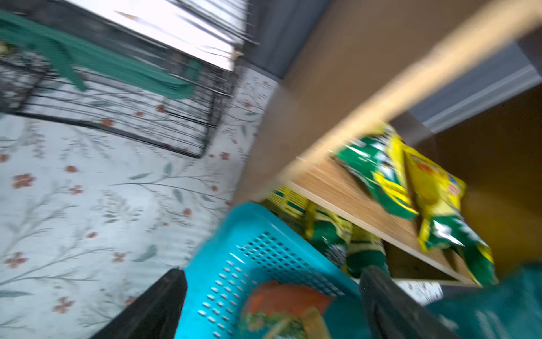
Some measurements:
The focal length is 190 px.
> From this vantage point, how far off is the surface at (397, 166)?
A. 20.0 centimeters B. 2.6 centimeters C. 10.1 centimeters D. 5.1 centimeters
A
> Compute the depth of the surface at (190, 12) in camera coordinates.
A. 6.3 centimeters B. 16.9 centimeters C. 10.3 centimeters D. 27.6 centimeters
B
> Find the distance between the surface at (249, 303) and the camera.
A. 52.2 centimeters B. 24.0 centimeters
B
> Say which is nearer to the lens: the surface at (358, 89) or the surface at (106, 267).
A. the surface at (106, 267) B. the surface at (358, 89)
B
